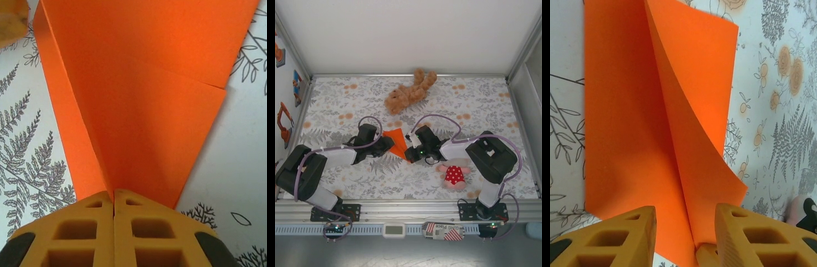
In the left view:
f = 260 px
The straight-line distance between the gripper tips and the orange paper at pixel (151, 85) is five centimetres.
